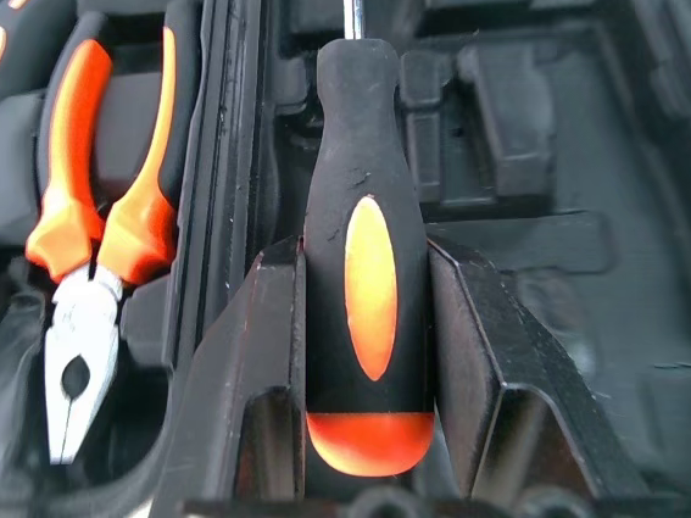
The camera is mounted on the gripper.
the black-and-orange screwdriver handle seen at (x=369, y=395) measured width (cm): 2
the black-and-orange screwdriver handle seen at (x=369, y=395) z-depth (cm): 7
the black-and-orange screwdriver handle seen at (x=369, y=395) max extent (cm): 8
